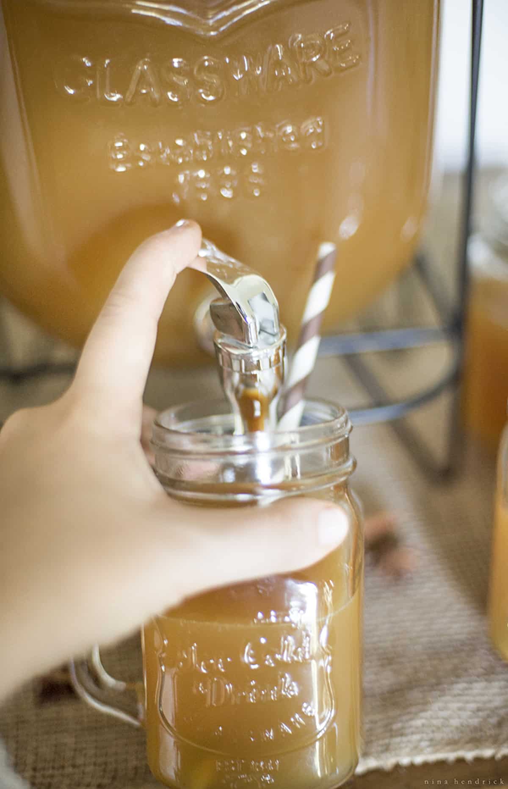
Of the striped paper straw at (x=308, y=338) and the spot at pixel (x=162, y=257), the more remote from the camera is the striped paper straw at (x=308, y=338).
From the look of it, the spot at pixel (x=48, y=288) is 16.7 in from the camera.
Measured point to point, the mason jar rim at (x=221, y=437) and the striped paper straw at (x=308, y=338) are 3.1 in apart.
The mason jar rim at (x=221, y=437) is at a depth of 13.6 in.
Comparing the spot at pixel (x=130, y=459) with the spot at pixel (x=394, y=138), the nearer to the camera is the spot at pixel (x=130, y=459).
The metal spigot at (x=246, y=339) has a depth from the camera of 14.5 in.
